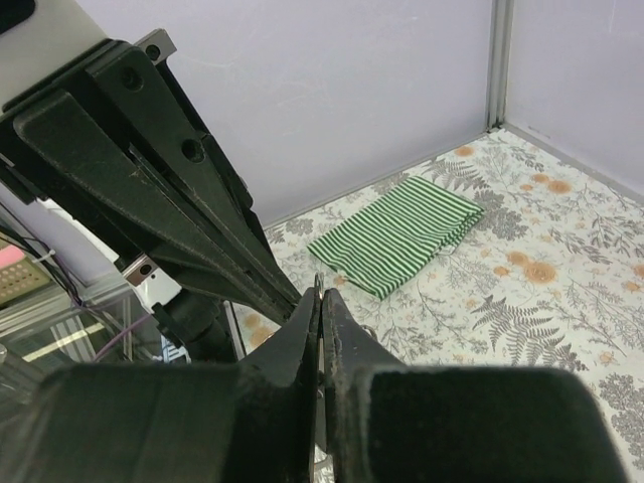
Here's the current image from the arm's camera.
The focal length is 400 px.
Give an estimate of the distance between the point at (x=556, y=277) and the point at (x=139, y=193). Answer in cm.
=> I'd say 62.2 cm.
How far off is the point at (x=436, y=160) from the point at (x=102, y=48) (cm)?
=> I'd say 80.7 cm.
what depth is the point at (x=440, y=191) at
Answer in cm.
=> I'd say 77.2 cm.
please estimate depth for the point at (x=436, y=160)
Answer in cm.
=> That's 87.2 cm.
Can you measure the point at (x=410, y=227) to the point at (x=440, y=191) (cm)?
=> Roughly 11.1 cm in a straight line.
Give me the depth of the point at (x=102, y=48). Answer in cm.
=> It's roughly 14.4 cm from the lens.
